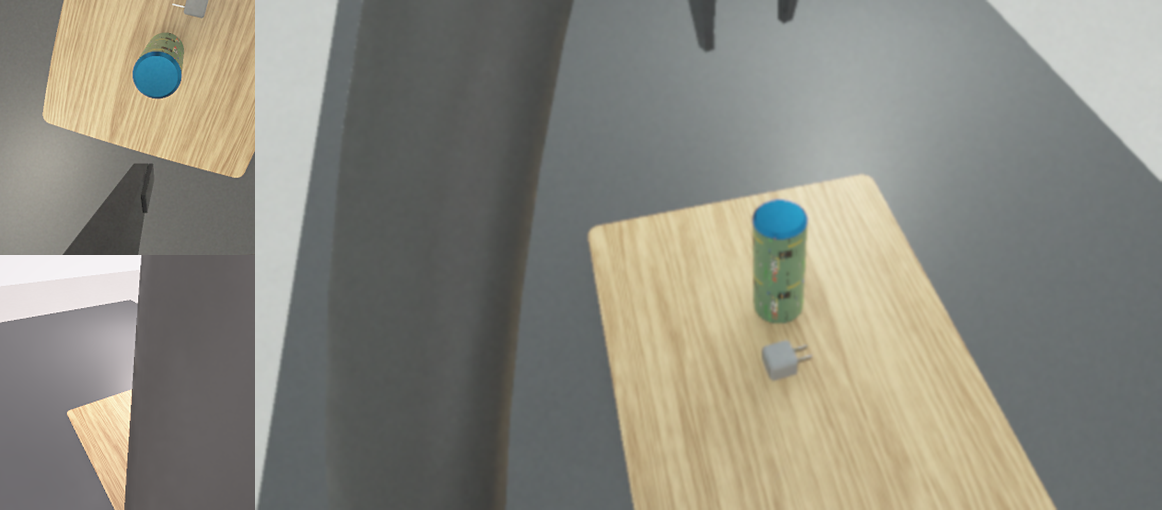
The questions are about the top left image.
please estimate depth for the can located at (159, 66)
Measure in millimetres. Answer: Depth: 343 millimetres.
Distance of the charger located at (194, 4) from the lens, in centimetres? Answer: It's roughly 40.8 centimetres from the lens.
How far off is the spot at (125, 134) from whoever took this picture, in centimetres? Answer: 53.7 centimetres, roughly.
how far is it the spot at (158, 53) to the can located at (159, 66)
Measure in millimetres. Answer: roughly 14 millimetres
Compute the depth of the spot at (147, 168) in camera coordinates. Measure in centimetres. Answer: Estimated at 13.0 centimetres.
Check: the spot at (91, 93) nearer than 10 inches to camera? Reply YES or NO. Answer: NO
